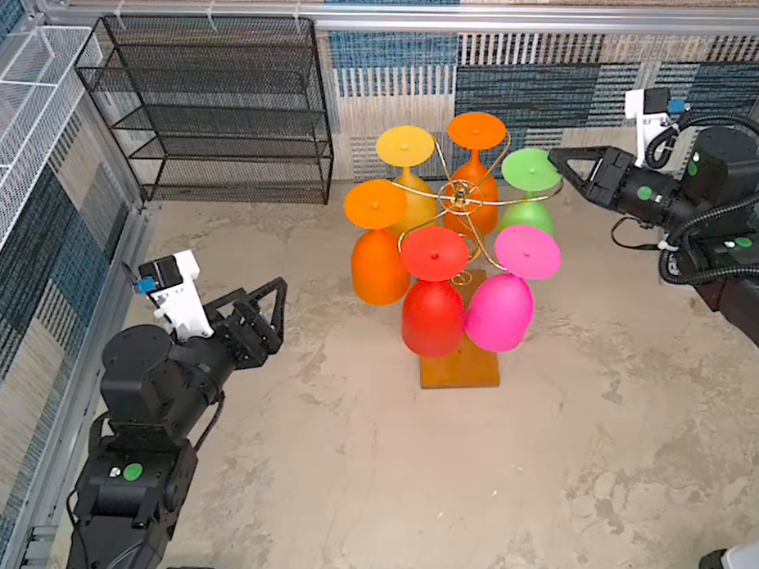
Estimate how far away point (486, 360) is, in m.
0.965
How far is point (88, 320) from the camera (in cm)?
109.5
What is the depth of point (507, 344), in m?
0.799
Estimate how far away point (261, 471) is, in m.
0.883
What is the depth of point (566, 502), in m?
0.853
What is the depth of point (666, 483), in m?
0.869
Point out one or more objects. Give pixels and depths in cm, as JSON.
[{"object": "red plastic wine glass", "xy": [433, 317], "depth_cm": 75.8}, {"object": "pink plastic wine glass", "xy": [499, 321], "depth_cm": 78.4}, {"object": "yellow plastic wine glass", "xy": [406, 146], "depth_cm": 80.6}, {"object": "black mesh shelf unit", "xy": [199, 109], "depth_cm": 112.6}, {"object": "gold wire glass rack", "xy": [462, 368], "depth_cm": 96.1}]
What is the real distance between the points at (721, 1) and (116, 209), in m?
1.137
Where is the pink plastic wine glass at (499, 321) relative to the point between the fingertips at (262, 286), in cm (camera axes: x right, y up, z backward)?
28.5, -4.7, -5.8
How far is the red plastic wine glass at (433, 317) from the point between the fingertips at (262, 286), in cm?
20.7
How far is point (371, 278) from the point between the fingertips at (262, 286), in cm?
14.5
